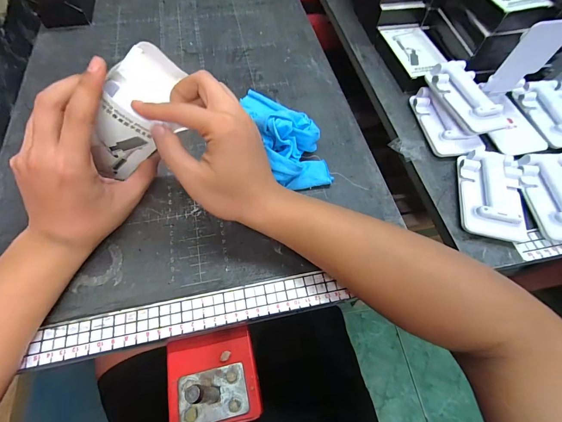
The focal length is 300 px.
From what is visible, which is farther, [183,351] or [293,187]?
[293,187]

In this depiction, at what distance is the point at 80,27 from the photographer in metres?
0.497

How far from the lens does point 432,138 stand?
1.252 feet

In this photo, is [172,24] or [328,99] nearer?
[328,99]

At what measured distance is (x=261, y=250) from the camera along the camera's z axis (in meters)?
0.314

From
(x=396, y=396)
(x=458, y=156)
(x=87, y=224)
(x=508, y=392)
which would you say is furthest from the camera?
(x=396, y=396)

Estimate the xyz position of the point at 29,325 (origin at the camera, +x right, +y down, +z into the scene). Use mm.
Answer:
(-211, 97, 252)

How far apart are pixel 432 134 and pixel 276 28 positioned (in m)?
0.325

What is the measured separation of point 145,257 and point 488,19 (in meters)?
0.498

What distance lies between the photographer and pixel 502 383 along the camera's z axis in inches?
8.52

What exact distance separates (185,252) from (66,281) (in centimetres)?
10.6

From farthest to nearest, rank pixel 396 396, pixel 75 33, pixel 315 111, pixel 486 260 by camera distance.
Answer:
pixel 396 396, pixel 75 33, pixel 315 111, pixel 486 260

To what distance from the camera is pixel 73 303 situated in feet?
0.917

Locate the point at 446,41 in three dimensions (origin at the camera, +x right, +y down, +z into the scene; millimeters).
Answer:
(248, -254, 447)

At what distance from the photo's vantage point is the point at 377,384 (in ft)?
3.193

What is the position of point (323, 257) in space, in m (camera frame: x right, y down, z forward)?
(0.038, 0.042, 0.266)

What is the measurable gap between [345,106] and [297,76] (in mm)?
93

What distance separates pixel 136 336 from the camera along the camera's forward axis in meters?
0.269

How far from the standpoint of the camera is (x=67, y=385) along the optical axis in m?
0.628

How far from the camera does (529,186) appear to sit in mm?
360

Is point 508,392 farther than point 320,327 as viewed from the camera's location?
No

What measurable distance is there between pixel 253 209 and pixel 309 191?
11.0 cm

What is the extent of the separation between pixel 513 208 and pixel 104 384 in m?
0.644
